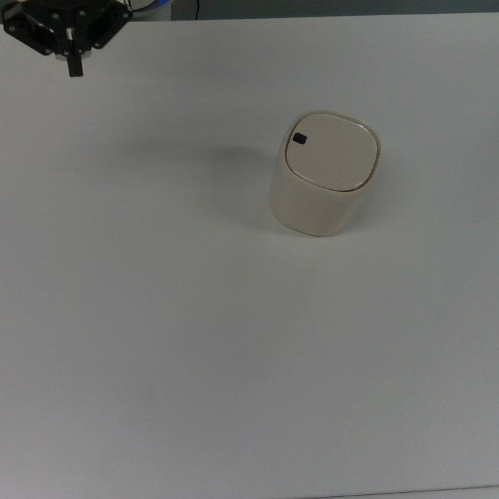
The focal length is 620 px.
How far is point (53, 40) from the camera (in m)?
0.638
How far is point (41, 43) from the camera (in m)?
0.626
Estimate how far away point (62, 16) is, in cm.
60.0
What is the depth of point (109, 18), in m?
0.614
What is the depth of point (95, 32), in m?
0.647
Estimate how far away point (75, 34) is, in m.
0.617
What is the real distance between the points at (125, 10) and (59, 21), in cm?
6.7
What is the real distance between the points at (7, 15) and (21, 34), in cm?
2.2
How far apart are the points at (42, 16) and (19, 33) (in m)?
0.032
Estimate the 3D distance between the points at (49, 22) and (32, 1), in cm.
2.5
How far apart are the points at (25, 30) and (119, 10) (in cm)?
9.4
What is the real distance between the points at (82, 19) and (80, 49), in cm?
4.9
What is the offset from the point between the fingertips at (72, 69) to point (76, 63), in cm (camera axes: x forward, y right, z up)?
-2.4, 0.9, 0.0
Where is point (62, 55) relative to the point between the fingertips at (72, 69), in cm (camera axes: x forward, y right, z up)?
-4.1, -0.4, 0.3
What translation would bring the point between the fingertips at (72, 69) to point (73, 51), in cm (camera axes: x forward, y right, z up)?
-4.4, 0.8, 0.6
